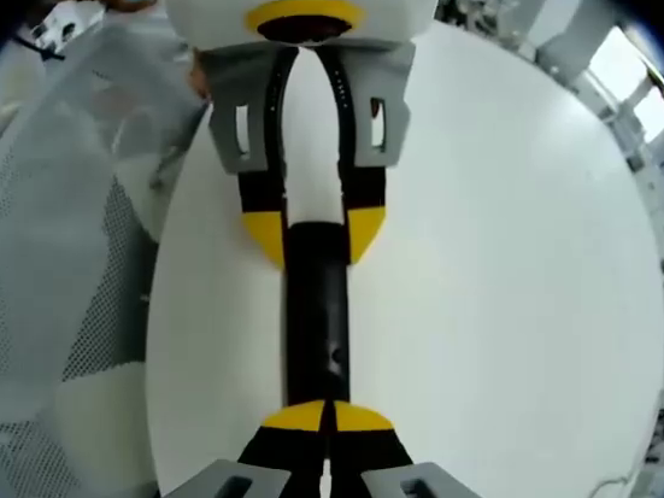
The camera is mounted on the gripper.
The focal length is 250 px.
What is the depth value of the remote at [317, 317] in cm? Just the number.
14.2

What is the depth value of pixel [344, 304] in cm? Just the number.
15.0

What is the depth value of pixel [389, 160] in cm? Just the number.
11.8

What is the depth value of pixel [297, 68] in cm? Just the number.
25.2

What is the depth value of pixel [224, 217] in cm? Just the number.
17.6

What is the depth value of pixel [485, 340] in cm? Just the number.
15.8

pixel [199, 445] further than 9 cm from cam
Yes.

